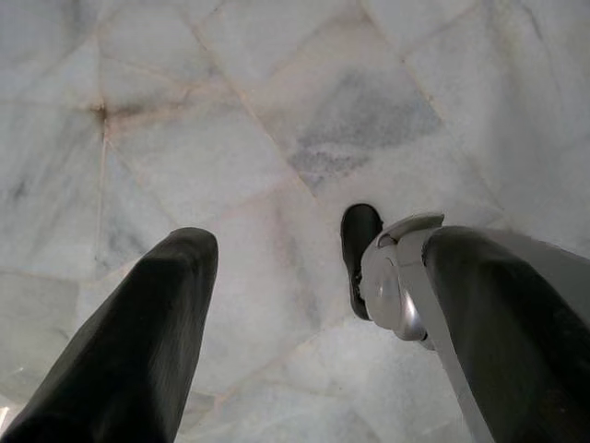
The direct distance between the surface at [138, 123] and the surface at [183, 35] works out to 6.7 inches.
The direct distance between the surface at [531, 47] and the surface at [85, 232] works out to 32.5 inches.
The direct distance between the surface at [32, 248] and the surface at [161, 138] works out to 12.7 inches.
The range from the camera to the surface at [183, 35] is 25.1 inches.
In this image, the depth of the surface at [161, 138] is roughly 25.6 inches.
